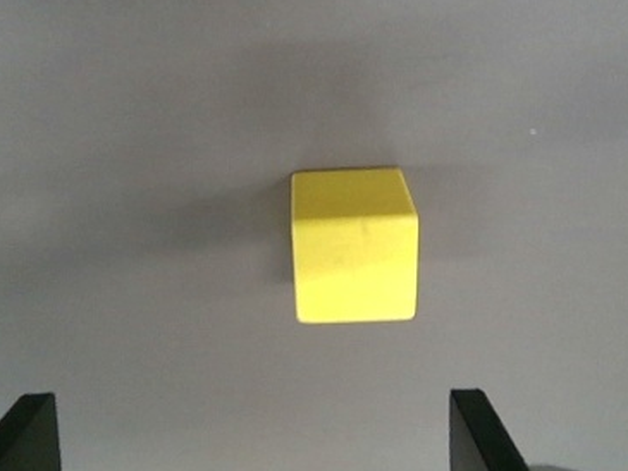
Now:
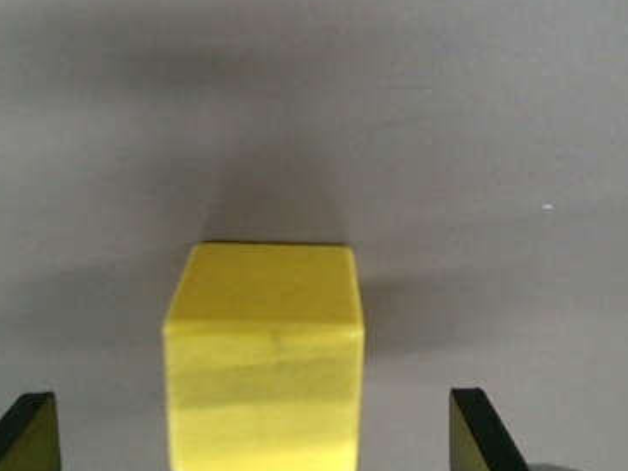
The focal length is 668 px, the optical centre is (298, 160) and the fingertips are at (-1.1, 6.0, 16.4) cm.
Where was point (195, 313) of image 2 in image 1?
[307, 216]
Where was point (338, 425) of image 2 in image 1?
[403, 279]
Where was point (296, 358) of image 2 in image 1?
[376, 238]
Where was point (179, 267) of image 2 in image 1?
[285, 188]
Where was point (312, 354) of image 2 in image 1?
[386, 235]
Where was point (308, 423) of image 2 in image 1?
[385, 280]
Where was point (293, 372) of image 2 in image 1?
[374, 247]
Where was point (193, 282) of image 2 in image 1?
[300, 197]
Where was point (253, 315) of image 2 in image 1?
[345, 214]
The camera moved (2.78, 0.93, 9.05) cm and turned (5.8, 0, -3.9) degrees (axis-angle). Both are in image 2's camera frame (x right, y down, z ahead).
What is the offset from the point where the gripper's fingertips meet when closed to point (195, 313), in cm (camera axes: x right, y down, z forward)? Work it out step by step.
Match in image 1: (307, 216)
Lens distortion: small
Corrected for the turn = (307, 216) rotated by (-5.8, 0, 3.9) degrees = (301, 285)
Parallax in x = 301 − 195 = 106 px
Pixels from centre = 301 − 298 = 3 px
Depth = (focal length × move right − pixels from centre × move ahead) / parallax = (668 × 2.78 − 3 × 9.05) / 106 = (1857.04 − 27.15) / 106 = 1829.89 / 106 = 17.3 cm
Right of the camera = (x − centre x) × depth / focal length = (195 − 298) × 17.3 / 668 = -2.7 cm
Down from the camera = (y − centre y) × depth / focal length = (313 − 160) × 17.3 / 668 = 4.0 cm
From the fingertips = (right, down, depth) − fingertips = (-2.7, 4.0, 17.3) − (-1.1, 6.0, 16.4) = (-1.6, -2.0, 0.9) cm
Between the fingers? no
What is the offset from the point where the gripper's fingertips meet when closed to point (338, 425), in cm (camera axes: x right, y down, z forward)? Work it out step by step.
Match in image 1: (403, 279)
Lens distortion: small
Corrected for the turn = (403, 279) rotated by (-5.8, 0, 3.9) degrees = (395, 357)
Parallax in y = 357 − 425 = -68 px
Pixels from centre = 357 − 160 = 197 px
Depth = (focal length × move down − pixels from centre × move ahead) / parallax = (668 × 0.93 − 197 × 9.05) / (-68) = (621.24 − 1782.85) / (-68) = -1161.61 / (-68) = 17.1 cm
Right of the camera = (x − centre x) × depth / focal length = (338 − 298) × 17.1 / 668 = 1.0 cm
Down from the camera = (y − centre y) × depth / focal length = (425 − 160) × 17.1 / 668 = 6.8 cm
From the fingertips = (right, down, depth) − fingertips = (1.0, 6.8, 17.1) − (-1.1, 6.0, 16.4) = (2.1, 0.8, 0.7) cm
Between the fingers? maybe
